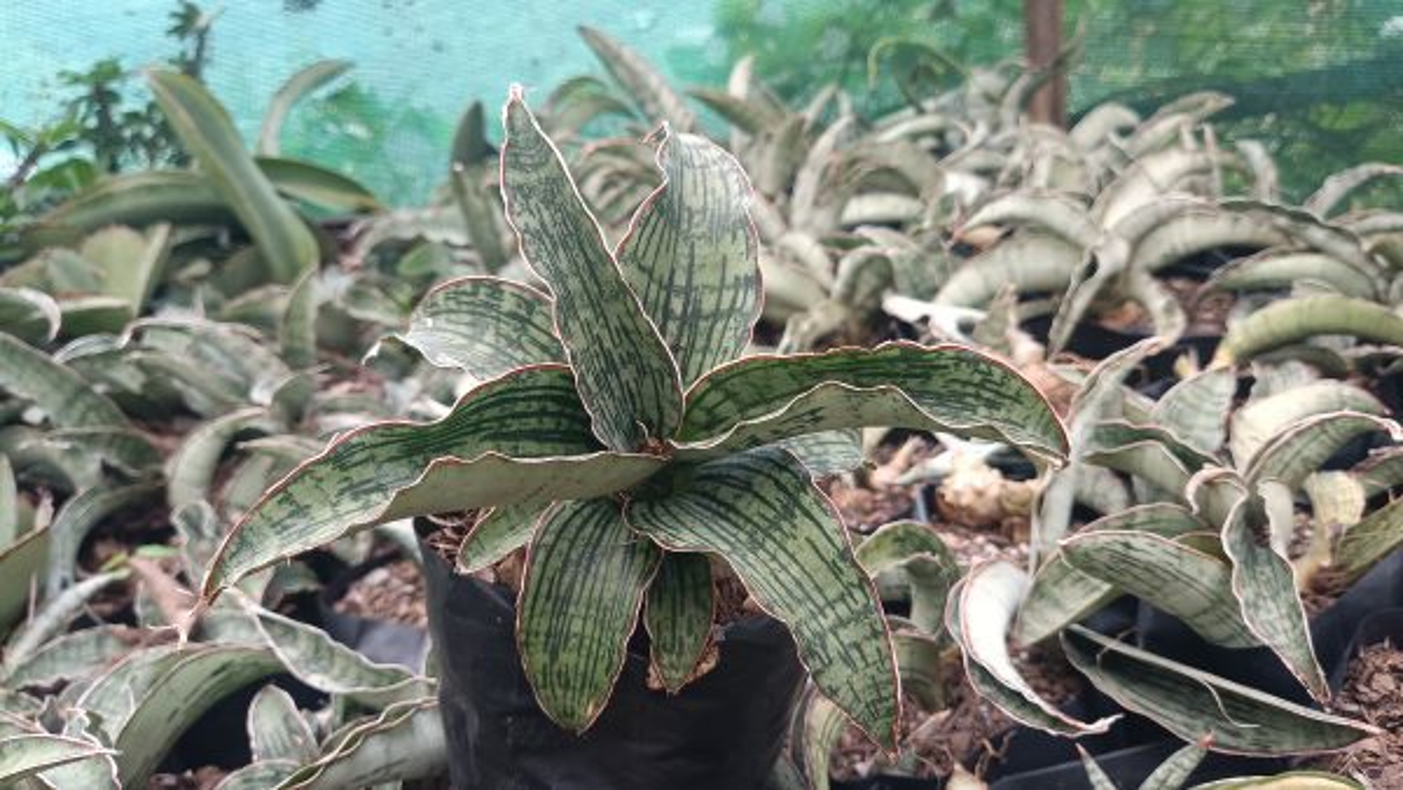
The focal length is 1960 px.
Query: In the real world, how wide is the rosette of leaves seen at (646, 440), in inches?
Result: Approximately 11.3 in
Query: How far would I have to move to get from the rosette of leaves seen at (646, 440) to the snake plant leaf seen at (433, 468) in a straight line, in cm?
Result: Approximately 11.9 cm
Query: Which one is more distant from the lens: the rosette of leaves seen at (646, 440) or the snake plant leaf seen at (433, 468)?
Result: The rosette of leaves
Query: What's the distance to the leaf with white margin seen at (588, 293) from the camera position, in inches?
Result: Approximately 28.5 in
